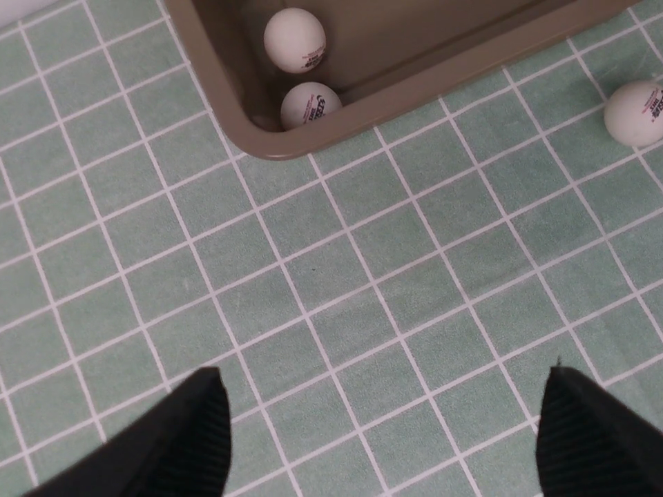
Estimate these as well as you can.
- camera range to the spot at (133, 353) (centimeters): 40.6
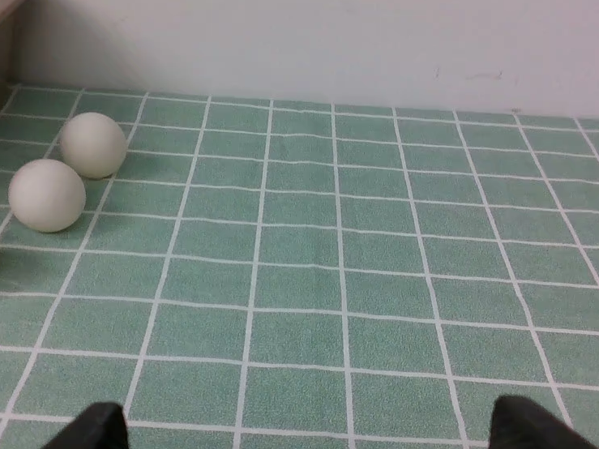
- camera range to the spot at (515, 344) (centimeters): 36.2
